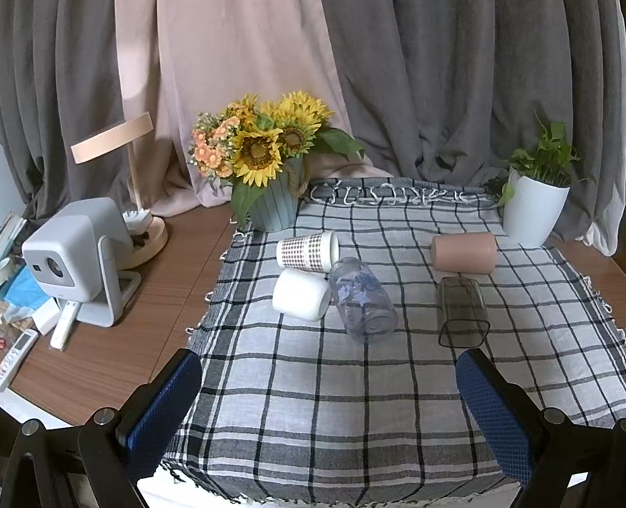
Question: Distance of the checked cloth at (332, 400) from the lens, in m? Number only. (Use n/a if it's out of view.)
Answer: 0.331

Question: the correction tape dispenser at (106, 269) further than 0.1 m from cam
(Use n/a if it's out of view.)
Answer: n/a

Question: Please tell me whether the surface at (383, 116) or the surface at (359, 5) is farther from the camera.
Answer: surface at (383, 116)

